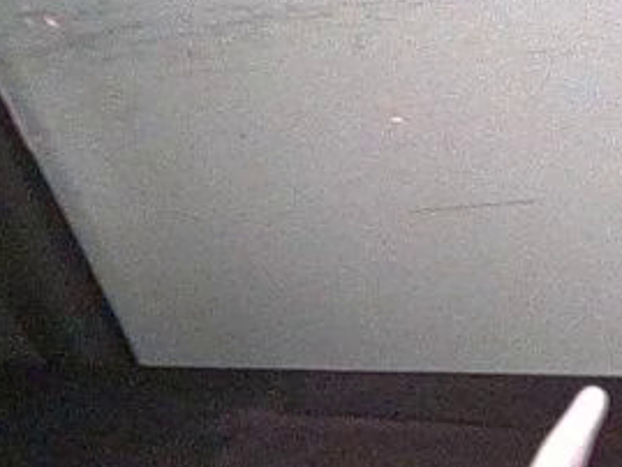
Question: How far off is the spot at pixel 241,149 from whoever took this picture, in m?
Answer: Around 0.894 m

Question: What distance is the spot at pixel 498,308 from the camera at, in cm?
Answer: Around 87.2 cm

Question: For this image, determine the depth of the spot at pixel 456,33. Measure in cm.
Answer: Around 74.6 cm

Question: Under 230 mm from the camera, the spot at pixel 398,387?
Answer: No

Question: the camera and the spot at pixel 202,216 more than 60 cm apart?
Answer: Yes

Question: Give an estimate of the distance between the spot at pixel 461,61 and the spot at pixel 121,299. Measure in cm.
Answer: Around 52.3 cm

